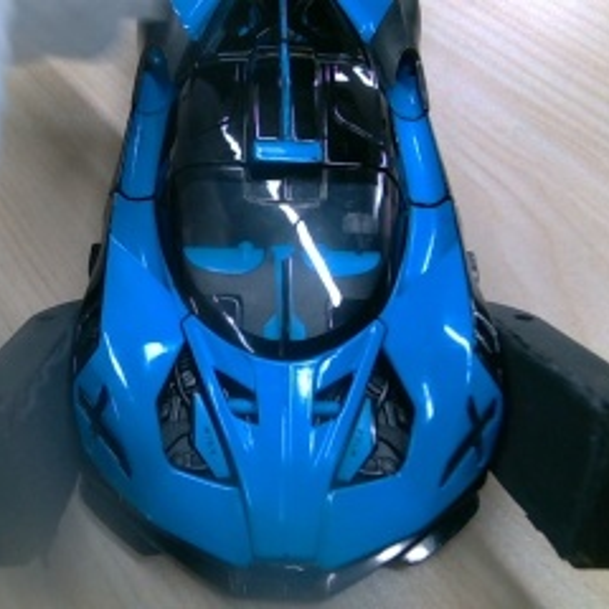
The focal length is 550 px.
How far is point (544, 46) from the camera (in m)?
0.16
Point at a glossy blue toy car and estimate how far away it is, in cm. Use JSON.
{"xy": [285, 389], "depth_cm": 7.4}
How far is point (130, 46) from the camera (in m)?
0.16
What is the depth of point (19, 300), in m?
0.12
